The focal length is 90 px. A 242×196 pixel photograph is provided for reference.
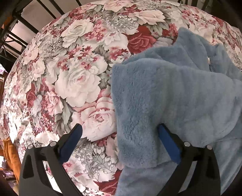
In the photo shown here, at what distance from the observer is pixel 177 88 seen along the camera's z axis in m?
0.101

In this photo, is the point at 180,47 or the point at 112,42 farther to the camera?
the point at 112,42

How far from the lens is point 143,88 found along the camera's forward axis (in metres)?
0.104

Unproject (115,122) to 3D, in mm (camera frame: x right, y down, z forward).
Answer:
(-7, 37, 146)

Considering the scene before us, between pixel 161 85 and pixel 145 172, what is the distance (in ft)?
0.405

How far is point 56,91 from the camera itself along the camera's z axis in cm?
16.5

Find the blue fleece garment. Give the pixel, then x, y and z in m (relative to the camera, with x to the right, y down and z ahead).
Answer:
(174,93), at (0.068, -0.007, 0.102)

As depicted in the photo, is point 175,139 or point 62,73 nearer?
point 175,139

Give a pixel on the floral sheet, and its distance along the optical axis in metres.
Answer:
(68, 72), 0.167 metres

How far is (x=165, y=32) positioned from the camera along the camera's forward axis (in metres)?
0.144

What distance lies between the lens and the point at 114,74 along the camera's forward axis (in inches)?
4.99

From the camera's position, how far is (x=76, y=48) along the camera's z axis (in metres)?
0.178

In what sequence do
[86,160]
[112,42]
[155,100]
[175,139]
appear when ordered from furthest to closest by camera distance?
[112,42] > [86,160] > [155,100] > [175,139]

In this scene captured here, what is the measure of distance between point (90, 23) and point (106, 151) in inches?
11.69

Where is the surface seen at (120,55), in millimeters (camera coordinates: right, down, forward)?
(2, -80, 156)

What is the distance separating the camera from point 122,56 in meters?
0.155

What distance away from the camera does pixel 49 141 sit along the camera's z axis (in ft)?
0.506

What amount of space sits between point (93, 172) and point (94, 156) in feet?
0.110
